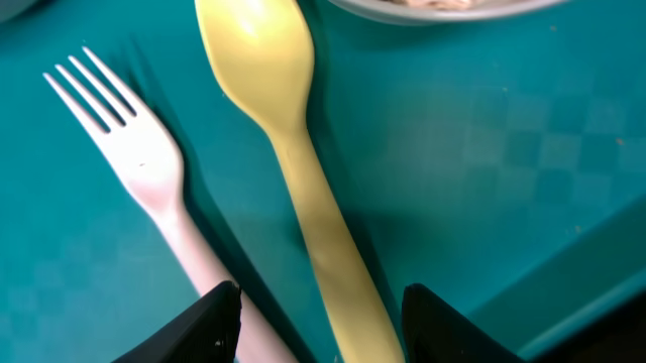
* **the spot at <544, 328> depth value (cm):** 10.6
* **the spot at <440, 62> depth (from camera) (cm):** 10.6
* **the spot at <144, 245> depth (cm):** 12.7
